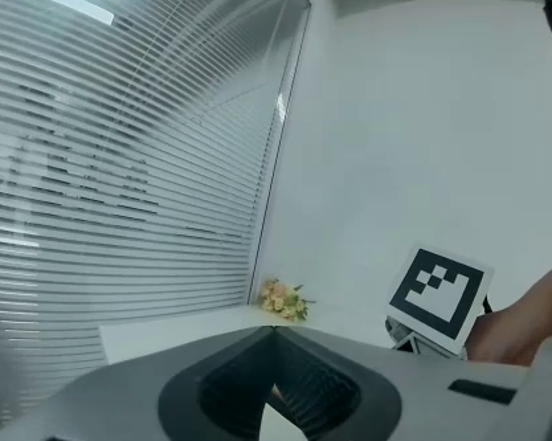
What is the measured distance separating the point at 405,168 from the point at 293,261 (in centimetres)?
57.0

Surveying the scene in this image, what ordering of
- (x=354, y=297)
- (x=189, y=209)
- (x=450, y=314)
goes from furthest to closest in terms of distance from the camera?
(x=354, y=297) → (x=189, y=209) → (x=450, y=314)

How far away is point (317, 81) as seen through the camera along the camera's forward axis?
0.882 meters

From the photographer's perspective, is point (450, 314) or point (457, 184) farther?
point (457, 184)

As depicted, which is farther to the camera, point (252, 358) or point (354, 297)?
point (354, 297)

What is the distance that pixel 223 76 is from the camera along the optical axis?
57.6cm

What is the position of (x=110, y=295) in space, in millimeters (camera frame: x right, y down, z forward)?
(-402, 179, 386)

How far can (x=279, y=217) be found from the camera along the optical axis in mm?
855

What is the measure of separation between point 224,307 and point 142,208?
430mm

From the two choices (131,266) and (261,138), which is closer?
(131,266)

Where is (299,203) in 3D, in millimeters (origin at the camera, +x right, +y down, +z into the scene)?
(99, -72, 825)

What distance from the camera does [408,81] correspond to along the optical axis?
27.06 inches

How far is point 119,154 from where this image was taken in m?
0.394

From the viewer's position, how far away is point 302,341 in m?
0.082

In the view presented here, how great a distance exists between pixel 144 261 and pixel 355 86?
1.064 metres

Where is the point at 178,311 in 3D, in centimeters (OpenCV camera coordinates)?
(-28.8, 26.6, 52.0)

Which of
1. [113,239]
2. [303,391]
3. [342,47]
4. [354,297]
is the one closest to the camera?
[303,391]

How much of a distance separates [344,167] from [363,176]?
8.4 cm

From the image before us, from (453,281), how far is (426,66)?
1088 millimetres

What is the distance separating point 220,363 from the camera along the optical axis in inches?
2.50

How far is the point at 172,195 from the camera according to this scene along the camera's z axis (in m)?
0.513

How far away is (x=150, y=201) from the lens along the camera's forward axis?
0.466m

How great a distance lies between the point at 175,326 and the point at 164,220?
28.4cm
